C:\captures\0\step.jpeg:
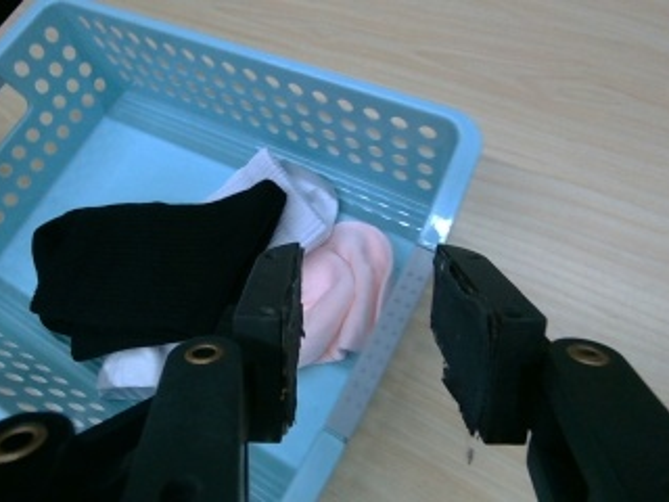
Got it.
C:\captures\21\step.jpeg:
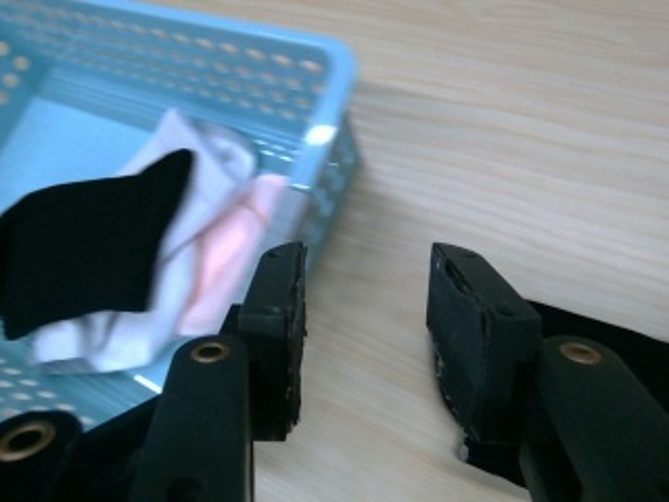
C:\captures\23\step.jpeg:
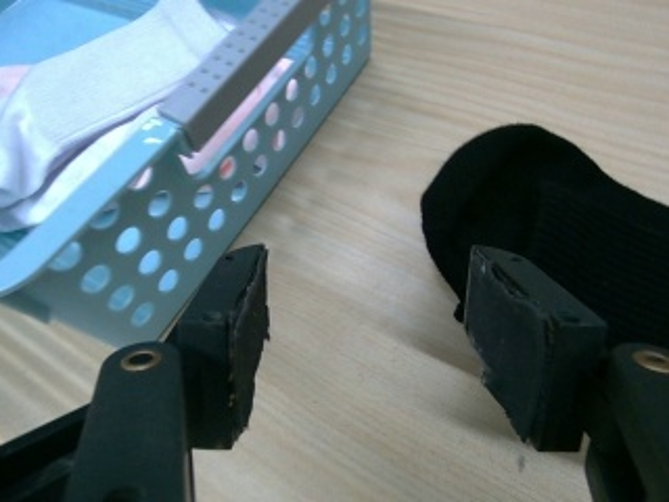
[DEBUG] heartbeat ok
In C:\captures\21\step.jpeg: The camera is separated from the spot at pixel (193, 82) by 26.7 cm.
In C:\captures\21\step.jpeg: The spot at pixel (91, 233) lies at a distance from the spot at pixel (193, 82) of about 10.6 cm.
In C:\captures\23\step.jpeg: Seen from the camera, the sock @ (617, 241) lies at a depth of 15.8 cm.
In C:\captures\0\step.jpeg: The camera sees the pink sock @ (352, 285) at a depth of 24.8 cm.
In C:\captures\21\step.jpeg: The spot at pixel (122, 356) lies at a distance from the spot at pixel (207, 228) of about 8.4 cm.
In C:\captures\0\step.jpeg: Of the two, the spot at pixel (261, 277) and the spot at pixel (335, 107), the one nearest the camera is the spot at pixel (261, 277).
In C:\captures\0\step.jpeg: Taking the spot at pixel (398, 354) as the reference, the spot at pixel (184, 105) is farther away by 7.4 cm.
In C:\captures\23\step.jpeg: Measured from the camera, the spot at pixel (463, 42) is 24.5 cm away.
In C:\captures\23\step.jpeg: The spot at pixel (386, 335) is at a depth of 17.2 cm.
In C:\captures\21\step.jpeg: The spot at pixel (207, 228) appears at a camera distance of 25.3 cm.
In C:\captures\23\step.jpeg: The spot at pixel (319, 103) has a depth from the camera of 21.3 cm.
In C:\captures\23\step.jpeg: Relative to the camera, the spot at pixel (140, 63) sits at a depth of 22.9 cm.
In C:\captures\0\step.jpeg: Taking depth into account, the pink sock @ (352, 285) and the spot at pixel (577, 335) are 12.1 cm apart.
